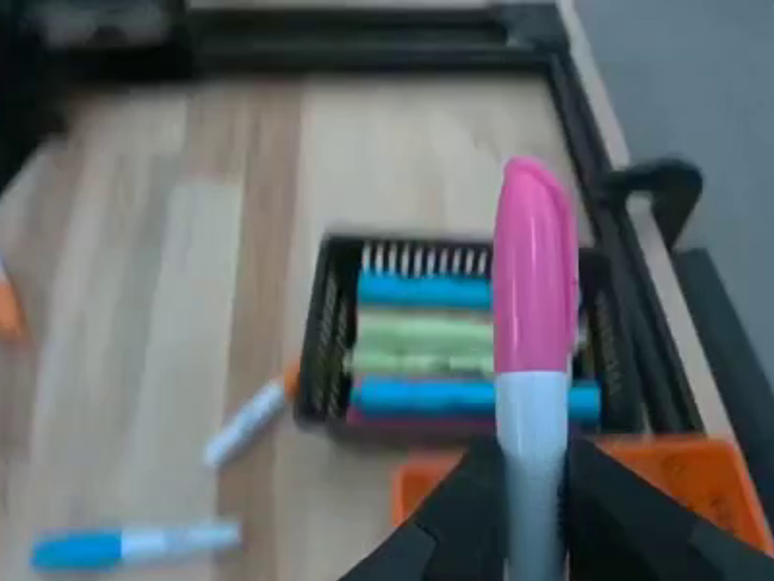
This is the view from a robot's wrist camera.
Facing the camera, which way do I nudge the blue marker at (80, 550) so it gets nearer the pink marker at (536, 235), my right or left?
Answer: Left
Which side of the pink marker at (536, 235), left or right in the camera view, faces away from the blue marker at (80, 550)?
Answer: Right
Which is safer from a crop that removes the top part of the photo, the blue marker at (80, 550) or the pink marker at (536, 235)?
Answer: The blue marker
